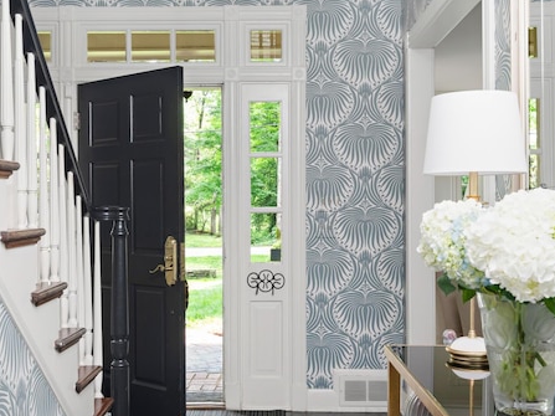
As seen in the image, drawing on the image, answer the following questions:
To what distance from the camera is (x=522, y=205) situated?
1.38 meters

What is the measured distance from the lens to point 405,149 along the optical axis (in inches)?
191

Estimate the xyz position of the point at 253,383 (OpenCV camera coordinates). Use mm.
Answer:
(-157, 1166, 4834)

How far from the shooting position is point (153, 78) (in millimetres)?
4478

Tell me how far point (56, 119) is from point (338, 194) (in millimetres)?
2498

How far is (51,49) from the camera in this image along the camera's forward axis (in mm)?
4892

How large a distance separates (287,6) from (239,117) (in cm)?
81

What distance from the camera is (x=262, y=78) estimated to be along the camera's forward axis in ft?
15.8

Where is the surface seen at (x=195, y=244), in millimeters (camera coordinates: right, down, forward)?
(-1160, 510, 10290)

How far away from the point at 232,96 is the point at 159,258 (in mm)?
1201

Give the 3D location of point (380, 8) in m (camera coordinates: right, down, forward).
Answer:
(0.69, -1.34, 4.89)

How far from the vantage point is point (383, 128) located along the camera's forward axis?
489cm

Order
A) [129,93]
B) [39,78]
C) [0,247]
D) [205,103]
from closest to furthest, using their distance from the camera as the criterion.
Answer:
[0,247] < [39,78] < [129,93] < [205,103]

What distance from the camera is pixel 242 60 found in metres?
4.84

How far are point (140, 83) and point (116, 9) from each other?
0.68 metres

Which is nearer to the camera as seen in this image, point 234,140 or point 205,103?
point 234,140

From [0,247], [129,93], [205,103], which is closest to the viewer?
[0,247]

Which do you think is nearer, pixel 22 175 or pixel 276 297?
pixel 22 175

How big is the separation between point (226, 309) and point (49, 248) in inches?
89.4

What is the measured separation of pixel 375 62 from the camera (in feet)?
16.0

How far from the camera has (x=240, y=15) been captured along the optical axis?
191 inches

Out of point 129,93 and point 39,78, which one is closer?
point 39,78

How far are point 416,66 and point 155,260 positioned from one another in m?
2.08
